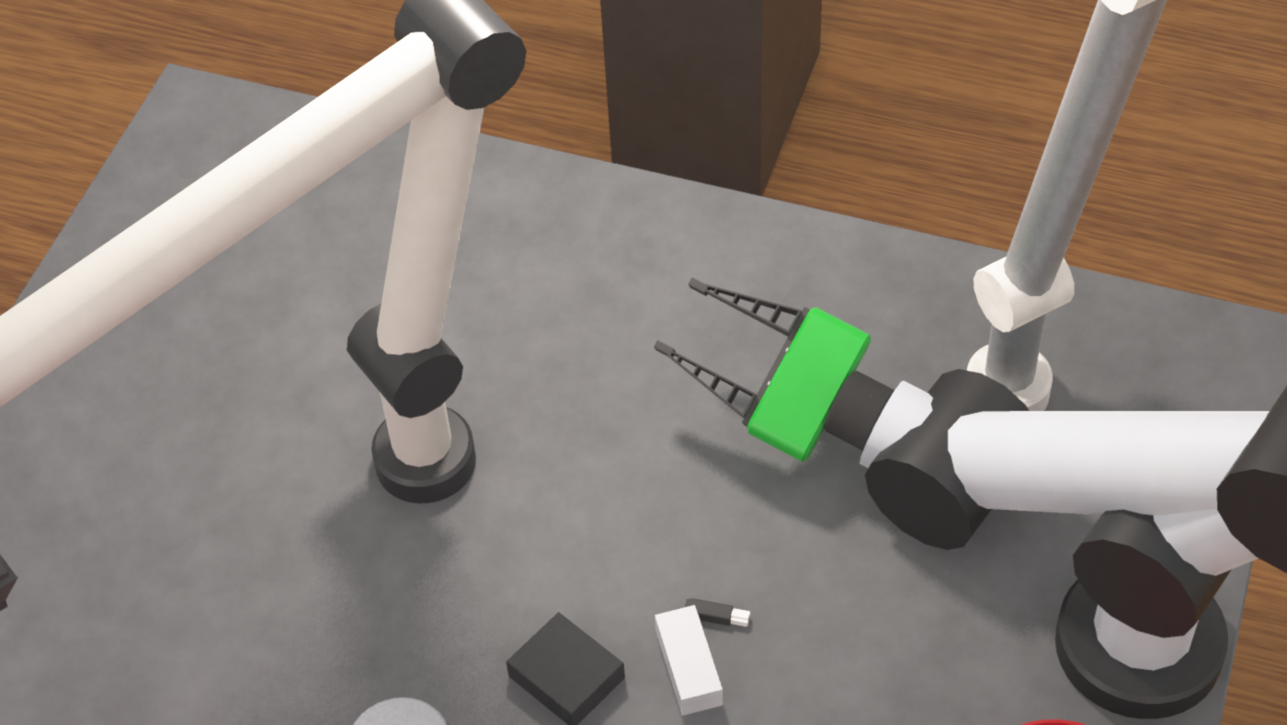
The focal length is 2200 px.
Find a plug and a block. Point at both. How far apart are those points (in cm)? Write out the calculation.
Plug: pixel (719, 613), depth ≈ 190.7 cm
Block: pixel (689, 660), depth ≈ 186.3 cm
Offset across the image ≈ 4.4 cm
Depth offset = 190.7 − 186.3 = 4.4 cm
Straight-line distance = √(offset across the image² + depth offset²) = √(4.4² + 4.4²) = 6.2 cm
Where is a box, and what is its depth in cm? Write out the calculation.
Pixel: (565, 670)
Edges: (529, 639), (602, 699)
Apparent size = √((602 − 529)² + (699 − 639)²) = 94 px
Actual size ≈ 8.2 cm
Depth = focal length × actual size / apparent size = 2200 × 8.2 / 94 = 191.9 cm
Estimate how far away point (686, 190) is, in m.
2.22
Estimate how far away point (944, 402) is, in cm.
190.4
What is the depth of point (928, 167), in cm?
312.8
